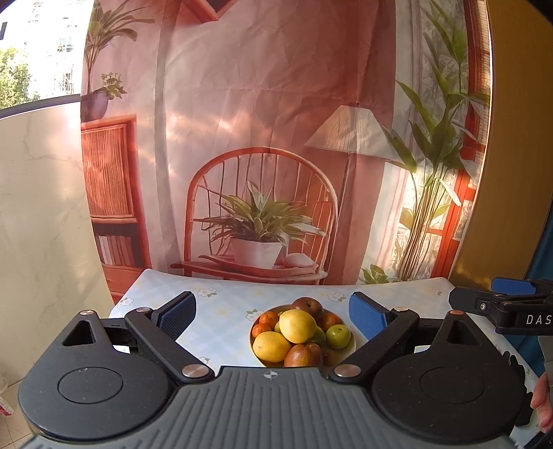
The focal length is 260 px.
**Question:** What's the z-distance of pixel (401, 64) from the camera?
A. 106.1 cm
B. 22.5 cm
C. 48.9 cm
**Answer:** C. 48.9 cm

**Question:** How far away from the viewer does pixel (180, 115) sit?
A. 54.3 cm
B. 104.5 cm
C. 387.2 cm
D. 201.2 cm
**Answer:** A. 54.3 cm

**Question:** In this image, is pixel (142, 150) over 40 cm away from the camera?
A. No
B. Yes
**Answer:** B. Yes

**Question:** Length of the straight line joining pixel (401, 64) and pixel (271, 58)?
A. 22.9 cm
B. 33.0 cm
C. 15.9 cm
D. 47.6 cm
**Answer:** B. 33.0 cm

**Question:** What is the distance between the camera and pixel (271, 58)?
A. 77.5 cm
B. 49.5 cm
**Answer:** B. 49.5 cm

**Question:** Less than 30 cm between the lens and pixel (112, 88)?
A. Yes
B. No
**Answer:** B. No

